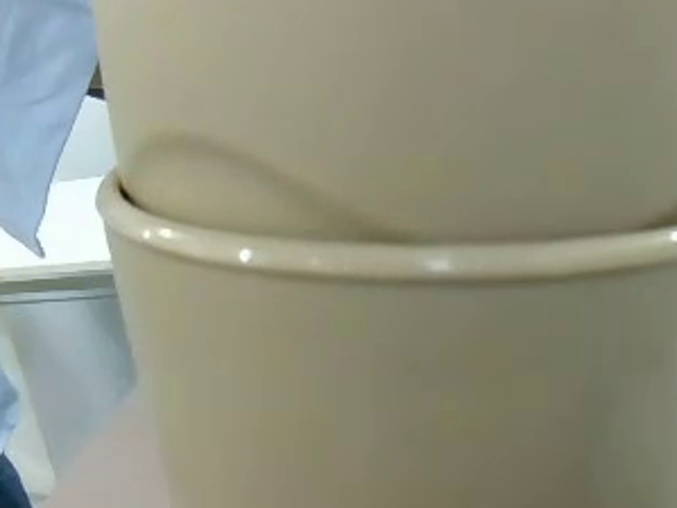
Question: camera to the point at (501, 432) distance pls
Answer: 6.8 cm.

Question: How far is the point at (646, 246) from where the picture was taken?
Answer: 6.3 cm.

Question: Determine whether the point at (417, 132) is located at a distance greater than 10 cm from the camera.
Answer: No.

